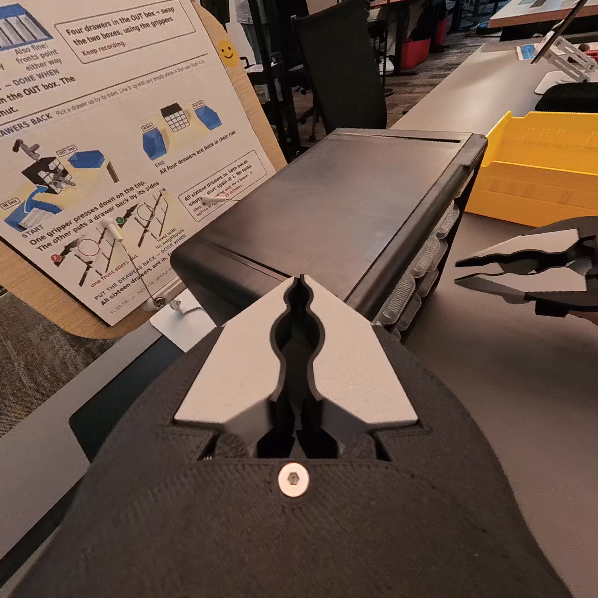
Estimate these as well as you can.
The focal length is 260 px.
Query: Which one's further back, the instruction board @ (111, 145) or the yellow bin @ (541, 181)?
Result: The yellow bin is further.
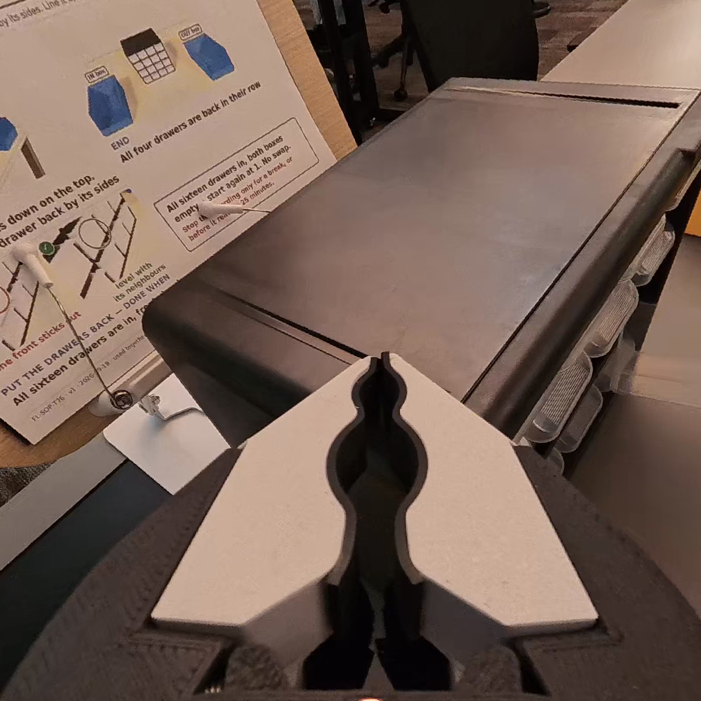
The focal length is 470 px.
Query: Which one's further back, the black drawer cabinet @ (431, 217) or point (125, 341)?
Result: Point (125, 341) is further.
